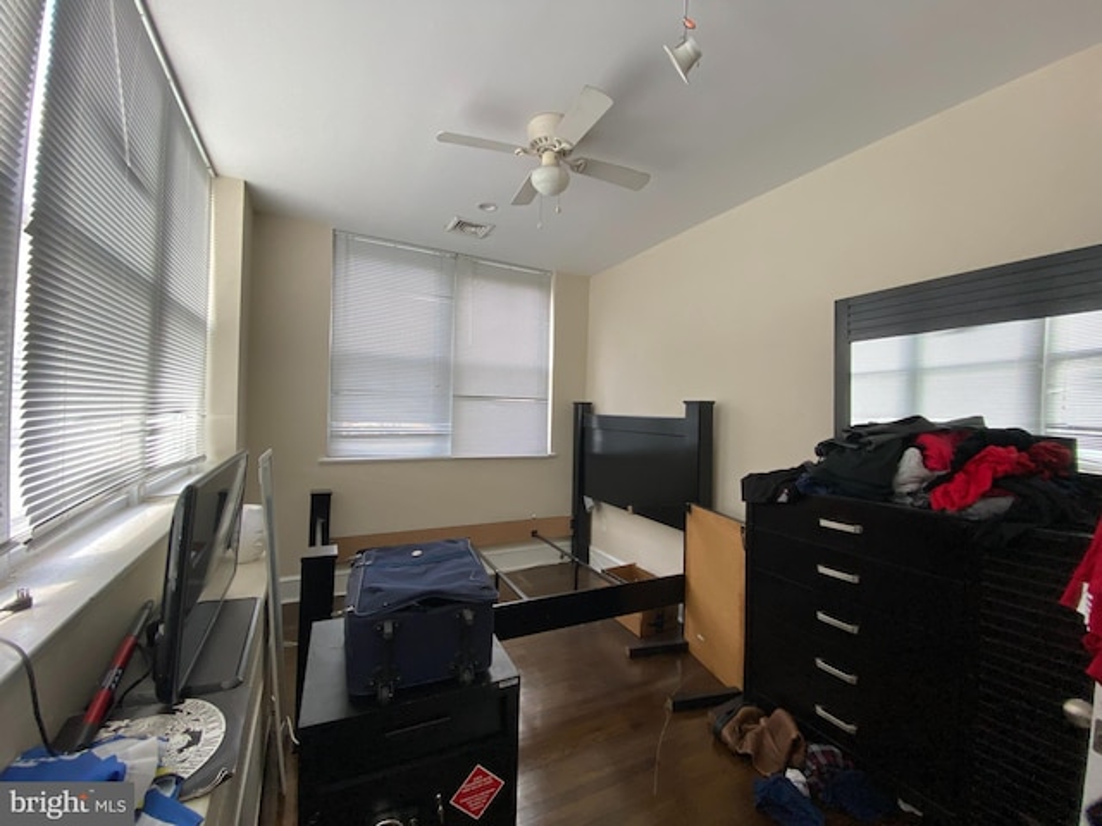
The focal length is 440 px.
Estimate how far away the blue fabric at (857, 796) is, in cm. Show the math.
Edge pixels: (824, 781), (892, 809)
Physical size ≈ 26.2 cm
Apparent size = √((892 − 824)² + (809 − 781)²) = 74 px
Depth = focal length × physical size / apparent size = 440 × 26.2 / 74 = 155.8 cm
